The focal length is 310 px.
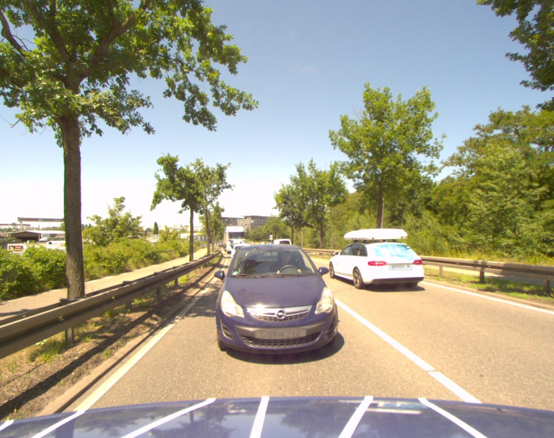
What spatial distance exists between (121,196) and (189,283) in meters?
14.8

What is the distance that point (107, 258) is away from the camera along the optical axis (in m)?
12.9

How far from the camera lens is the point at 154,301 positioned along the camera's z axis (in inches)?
317

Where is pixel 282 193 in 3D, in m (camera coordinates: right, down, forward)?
(0.57, -3.42, 42.78)

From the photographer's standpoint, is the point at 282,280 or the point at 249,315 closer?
the point at 249,315

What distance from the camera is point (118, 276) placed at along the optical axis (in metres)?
13.6

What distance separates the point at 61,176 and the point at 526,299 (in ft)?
33.4

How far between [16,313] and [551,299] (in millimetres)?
12122

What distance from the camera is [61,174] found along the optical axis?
5127mm

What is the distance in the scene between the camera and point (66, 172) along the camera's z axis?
16.7ft

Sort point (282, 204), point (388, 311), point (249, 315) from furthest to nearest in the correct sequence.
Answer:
point (282, 204), point (388, 311), point (249, 315)

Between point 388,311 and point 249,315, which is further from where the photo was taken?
point 388,311

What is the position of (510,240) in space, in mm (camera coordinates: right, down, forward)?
(13553, 1320, 18382)

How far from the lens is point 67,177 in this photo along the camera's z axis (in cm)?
514

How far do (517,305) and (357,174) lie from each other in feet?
37.5

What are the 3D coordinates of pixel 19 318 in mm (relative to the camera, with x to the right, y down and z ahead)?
(-5403, 2086, 6051)

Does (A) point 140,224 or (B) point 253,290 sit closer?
(B) point 253,290

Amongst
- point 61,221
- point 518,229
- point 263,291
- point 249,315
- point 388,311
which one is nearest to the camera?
point 249,315

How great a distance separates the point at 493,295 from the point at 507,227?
13313 millimetres

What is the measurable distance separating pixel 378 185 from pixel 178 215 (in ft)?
38.1

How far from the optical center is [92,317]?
4210 millimetres

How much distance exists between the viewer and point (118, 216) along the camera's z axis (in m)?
22.7

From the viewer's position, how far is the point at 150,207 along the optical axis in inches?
592
